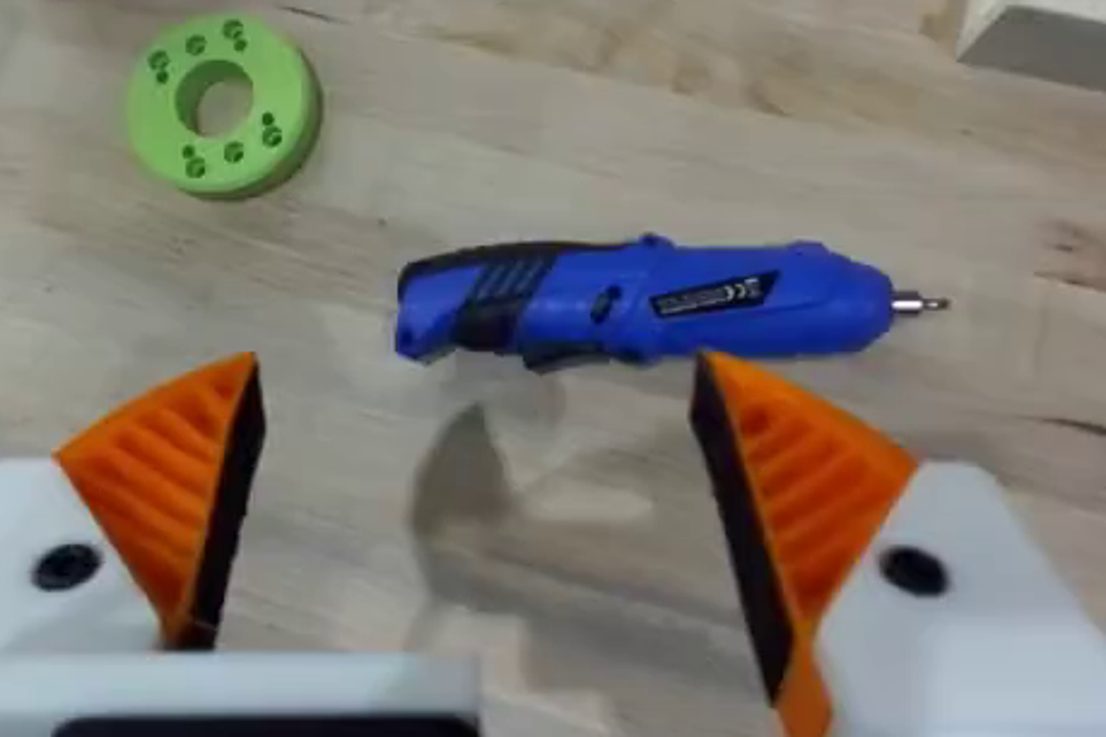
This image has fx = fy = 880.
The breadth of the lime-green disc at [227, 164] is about nine centimetres.
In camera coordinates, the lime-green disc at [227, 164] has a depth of forty-one centimetres.
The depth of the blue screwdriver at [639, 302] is thirty-five centimetres.
